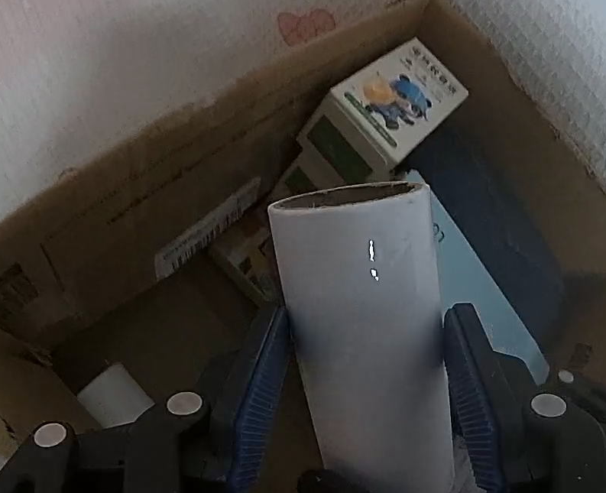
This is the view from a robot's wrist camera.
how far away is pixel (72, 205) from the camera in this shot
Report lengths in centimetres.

13.9 centimeters.

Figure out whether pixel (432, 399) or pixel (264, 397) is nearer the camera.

Pixel (264, 397).

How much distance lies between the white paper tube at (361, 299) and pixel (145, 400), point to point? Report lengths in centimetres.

20.3 centimeters.

